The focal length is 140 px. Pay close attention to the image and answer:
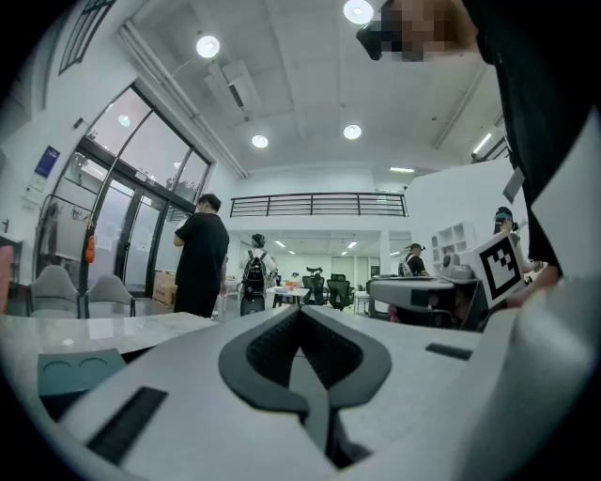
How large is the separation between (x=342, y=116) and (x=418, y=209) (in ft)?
12.16

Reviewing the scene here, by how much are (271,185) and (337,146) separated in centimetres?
284.9

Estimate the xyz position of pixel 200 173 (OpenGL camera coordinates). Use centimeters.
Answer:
(-327.7, 216.1, -391.0)

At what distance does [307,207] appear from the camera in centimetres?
460.0

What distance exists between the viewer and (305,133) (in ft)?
14.08

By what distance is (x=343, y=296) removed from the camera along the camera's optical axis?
3.15 meters

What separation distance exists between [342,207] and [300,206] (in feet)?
4.54

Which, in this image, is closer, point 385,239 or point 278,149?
point 385,239

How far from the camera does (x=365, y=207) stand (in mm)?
4286

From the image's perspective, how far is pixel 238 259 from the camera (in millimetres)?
5857

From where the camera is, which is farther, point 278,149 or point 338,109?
point 278,149

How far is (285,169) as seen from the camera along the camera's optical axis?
525.5cm

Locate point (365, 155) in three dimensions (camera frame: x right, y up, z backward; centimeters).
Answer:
(251.8, 315.5, -466.2)

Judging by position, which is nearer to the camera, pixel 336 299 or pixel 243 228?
pixel 336 299

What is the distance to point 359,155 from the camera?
15.403ft

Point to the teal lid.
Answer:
[81,367]

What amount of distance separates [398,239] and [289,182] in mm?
4433

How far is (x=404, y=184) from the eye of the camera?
16.056 feet
